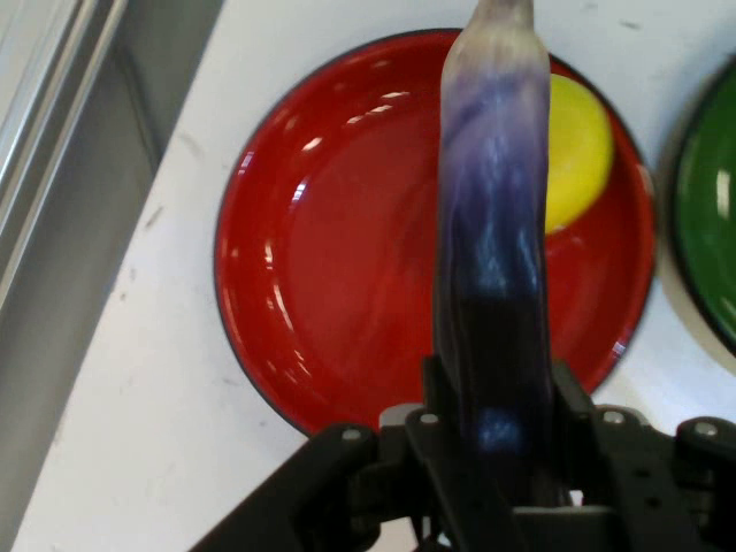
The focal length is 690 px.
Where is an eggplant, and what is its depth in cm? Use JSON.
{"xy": [491, 334], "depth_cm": 15.5}
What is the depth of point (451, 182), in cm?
16.1
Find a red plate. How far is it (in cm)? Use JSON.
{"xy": [326, 246], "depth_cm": 42.8}
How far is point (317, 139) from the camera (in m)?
0.43
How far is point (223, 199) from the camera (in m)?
0.42
